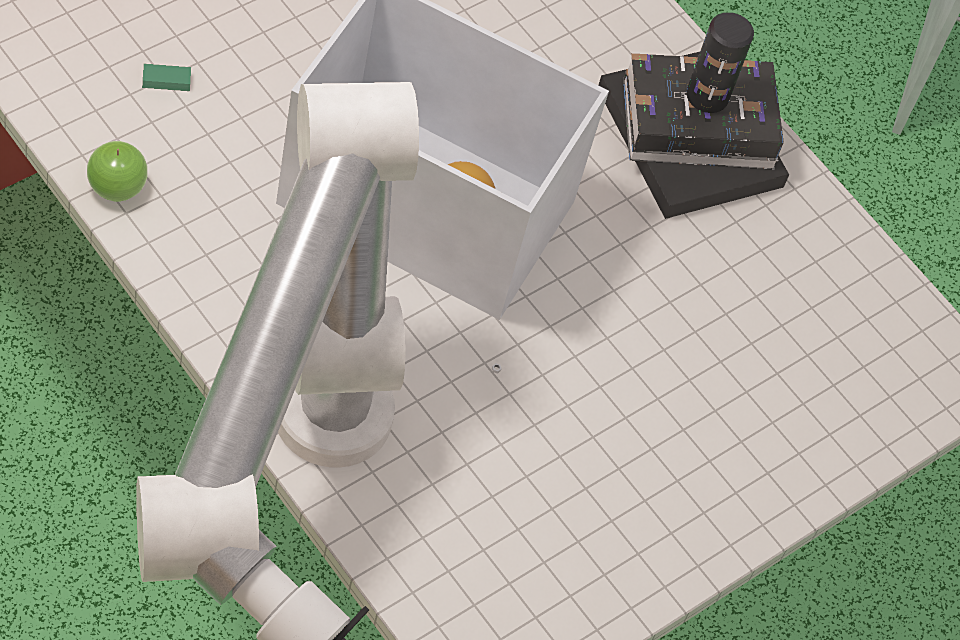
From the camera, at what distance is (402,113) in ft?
8.00

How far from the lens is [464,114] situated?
2.91m

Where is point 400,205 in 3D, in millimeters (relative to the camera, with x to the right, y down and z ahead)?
(-90, -130, 2762)

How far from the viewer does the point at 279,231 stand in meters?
2.43

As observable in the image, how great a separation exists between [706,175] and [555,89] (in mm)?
267

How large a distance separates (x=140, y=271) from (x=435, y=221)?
0.35 m

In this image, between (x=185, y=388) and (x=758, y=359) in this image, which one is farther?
(x=185, y=388)

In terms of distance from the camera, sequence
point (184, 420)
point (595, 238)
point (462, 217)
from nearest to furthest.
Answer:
point (462, 217) < point (595, 238) < point (184, 420)

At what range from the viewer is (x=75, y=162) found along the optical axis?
287.0 cm

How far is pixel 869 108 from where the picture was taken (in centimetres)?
395.6

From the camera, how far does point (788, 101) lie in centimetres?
393.8

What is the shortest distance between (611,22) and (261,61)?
45.4 centimetres

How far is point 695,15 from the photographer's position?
4007 millimetres

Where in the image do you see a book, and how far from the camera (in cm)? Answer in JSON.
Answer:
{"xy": [693, 127], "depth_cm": 293.2}

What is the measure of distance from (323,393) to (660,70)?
660mm

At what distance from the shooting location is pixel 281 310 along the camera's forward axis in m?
2.39

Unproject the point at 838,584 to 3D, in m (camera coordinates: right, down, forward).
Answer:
(0.511, 0.377, 3.477)
